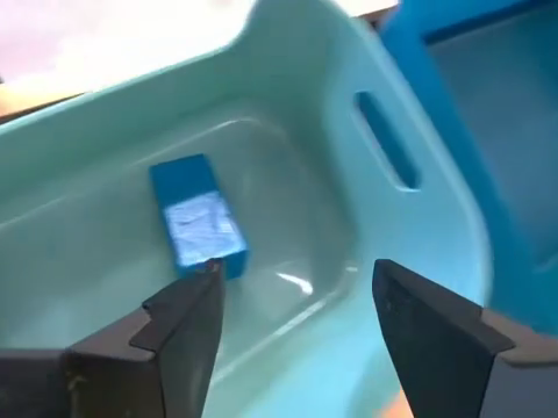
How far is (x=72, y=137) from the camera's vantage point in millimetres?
150

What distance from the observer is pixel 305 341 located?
19.4 cm

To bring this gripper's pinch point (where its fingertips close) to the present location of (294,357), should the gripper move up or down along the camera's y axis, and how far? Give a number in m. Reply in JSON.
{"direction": "down", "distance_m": 0.055}

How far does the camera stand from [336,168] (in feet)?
0.64

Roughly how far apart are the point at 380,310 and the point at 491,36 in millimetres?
269

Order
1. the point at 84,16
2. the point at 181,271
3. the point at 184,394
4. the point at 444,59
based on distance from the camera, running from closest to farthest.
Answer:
the point at 184,394 → the point at 181,271 → the point at 84,16 → the point at 444,59

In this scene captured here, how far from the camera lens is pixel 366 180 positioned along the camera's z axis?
0.595ft

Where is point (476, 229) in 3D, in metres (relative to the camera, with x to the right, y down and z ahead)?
(0.073, 0.008, 0.140)

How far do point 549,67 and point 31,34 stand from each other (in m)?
0.35

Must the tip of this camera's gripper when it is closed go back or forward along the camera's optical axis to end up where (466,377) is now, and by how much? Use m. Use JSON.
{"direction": "back", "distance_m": 0.044}

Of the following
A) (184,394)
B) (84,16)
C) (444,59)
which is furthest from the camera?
(444,59)

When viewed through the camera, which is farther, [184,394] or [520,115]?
[520,115]

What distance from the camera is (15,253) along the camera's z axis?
0.535 feet

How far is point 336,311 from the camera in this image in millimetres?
202

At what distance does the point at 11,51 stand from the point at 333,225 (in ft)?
0.61

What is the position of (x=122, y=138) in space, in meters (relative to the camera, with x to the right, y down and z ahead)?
(-0.072, -0.032, 0.172)

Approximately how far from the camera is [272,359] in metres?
0.19

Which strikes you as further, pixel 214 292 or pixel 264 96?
pixel 264 96

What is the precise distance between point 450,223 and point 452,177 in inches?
0.78

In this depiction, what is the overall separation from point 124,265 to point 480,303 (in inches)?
5.92

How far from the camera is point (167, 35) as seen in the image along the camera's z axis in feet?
0.67

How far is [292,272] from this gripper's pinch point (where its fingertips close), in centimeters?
9.0

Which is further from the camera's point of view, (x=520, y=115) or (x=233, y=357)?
(x=520, y=115)

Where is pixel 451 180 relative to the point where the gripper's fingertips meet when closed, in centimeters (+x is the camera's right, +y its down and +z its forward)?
(5.6, -3.1, 3.2)

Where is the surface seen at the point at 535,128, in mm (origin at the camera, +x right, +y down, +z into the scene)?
(186, -59, 275)

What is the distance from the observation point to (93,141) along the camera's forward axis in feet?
0.53

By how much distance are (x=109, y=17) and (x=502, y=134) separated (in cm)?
26.0
